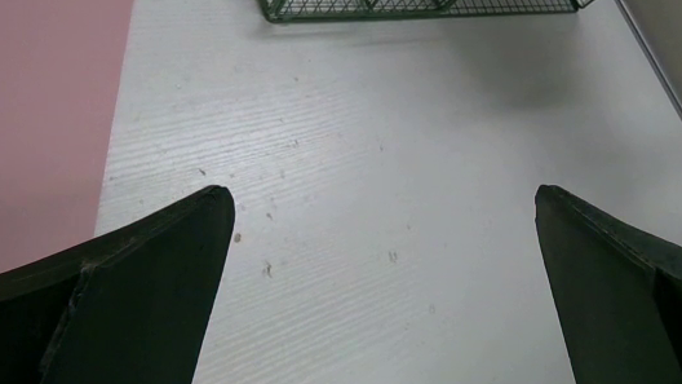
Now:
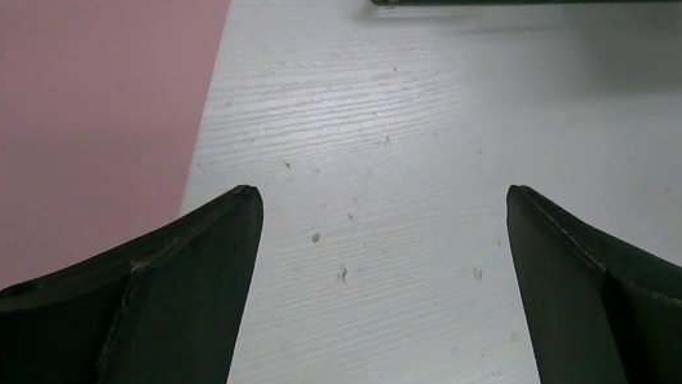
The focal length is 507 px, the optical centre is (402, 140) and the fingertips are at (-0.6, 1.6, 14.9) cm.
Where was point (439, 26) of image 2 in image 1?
[332, 40]
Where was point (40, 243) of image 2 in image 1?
out of view
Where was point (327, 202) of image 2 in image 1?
[245, 204]
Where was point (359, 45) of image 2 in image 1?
[260, 60]
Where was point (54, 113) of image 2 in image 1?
out of view
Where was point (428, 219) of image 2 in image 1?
[342, 211]
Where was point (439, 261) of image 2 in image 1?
[357, 248]
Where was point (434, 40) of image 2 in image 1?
[329, 53]
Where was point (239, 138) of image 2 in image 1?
[151, 150]
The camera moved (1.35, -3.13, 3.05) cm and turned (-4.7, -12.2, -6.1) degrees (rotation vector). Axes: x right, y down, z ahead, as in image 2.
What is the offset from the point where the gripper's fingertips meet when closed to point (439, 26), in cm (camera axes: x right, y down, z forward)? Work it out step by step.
Match in image 1: (332, 40)
Lens distortion: small
With the camera's turn undone = (332, 40) rotated by (4.7, 12.2, 6.1) degrees = (453, -5)
Disparity in y = -5 − 26 = -31 px
Pixels from centre = -5 − 140 = -145 px
Depth = (focal length × move down − pixels from centre × move ahead) / disparity = (507 × (-3.13) − (-145) × 3.05) / (-31) = (-1586.91 − (-442.25)) / (-31) = -1144.66 / (-31) = 36.9 cm
Right of the camera = (x − centre x) × depth / focal length = (439 − 402) × 36.9 / 507 = 2.7 cm
Down from the camera = (y − centre y) × depth / focal length = (26 − 140) × 36.9 / 507 = -8.3 cm
From the fingertips = (right, down, depth) − fingertips = (2.7, -8.3, 36.9) − (-0.6, 1.6, 14.9) = (3.3, -9.9, 22.0) cm
Between the fingers? no
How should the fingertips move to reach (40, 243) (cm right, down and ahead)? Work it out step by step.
Match in image 1: out of view, so can't triangulate
Depth ≈ 25.1 cm
Right of the camera ≈ -18.2 cm
Down from the camera ≈ 5.2 cm
From the fingertips = (right, down, depth) − fingertips = (-18.2, 5.2, 25.1) − (-0.6, 1.6, 14.9) = (-17.6, 3.6, 10.2) cm
Between the fingers? no
